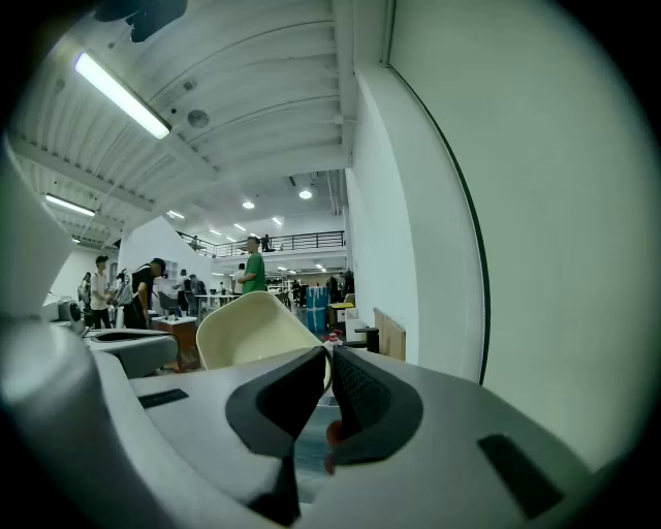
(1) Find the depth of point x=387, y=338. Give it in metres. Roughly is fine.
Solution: About 0.65 m.
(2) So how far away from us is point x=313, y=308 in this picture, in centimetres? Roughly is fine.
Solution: I'd say 306 cm.
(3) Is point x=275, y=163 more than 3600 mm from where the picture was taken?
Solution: no
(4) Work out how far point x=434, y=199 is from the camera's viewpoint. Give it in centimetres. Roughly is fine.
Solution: Approximately 42 cm.
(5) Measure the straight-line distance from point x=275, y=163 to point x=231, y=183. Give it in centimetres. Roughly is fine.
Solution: I get 73 cm.
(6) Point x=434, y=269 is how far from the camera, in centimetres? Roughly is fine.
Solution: Looks like 39 cm.
